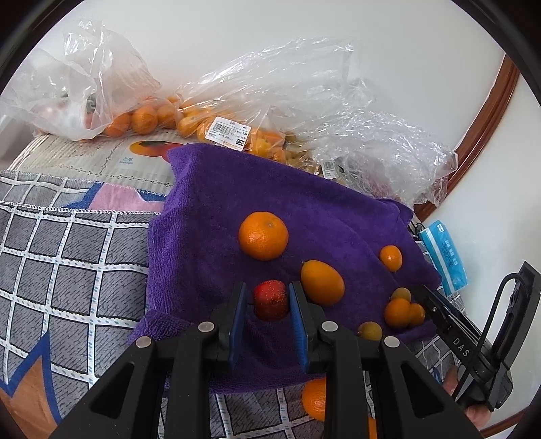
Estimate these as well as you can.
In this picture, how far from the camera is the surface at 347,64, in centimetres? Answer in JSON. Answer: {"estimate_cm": 19.2}
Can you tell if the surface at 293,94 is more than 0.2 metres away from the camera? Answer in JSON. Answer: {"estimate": true}
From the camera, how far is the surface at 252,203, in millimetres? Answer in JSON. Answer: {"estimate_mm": 206}
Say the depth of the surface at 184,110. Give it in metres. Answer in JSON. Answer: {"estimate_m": 0.237}
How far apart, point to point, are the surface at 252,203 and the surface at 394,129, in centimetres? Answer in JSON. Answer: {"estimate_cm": 23.8}
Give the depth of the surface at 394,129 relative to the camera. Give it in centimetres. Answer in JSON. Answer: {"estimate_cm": 23.4}
